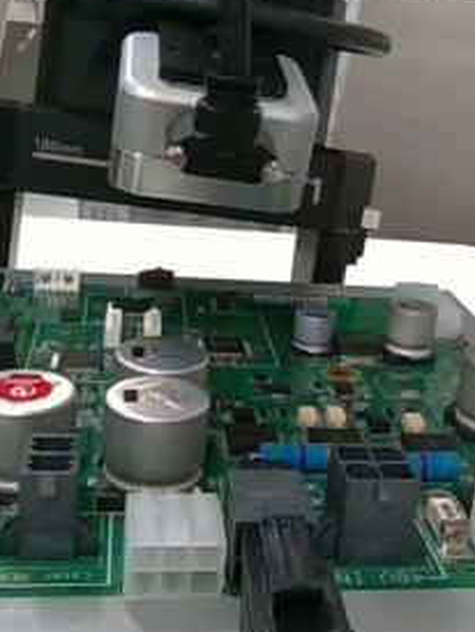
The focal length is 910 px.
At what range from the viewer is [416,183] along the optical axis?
1.965 metres

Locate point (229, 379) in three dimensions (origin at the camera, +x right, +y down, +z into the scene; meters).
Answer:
(-0.001, 0.014, 0.208)

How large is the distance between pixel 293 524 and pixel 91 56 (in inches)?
5.76

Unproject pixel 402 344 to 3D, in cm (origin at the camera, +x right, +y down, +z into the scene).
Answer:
(4.2, 0.7, 22.6)

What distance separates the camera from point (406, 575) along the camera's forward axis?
0.462 feet

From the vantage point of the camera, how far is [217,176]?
18.2cm

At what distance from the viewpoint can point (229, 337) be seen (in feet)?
0.751

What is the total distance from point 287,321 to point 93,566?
0.113m

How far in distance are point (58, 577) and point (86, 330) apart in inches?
3.82

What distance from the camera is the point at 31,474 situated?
13.7 cm

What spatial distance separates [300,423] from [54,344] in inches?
2.54

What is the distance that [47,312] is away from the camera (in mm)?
235

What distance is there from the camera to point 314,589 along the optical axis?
0.118 meters

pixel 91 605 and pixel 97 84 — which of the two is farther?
pixel 97 84

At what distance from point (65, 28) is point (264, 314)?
0.296ft

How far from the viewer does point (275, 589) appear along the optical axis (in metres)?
0.118

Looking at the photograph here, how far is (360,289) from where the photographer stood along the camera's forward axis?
271 mm

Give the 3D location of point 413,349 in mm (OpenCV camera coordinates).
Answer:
(45, 8, 226)
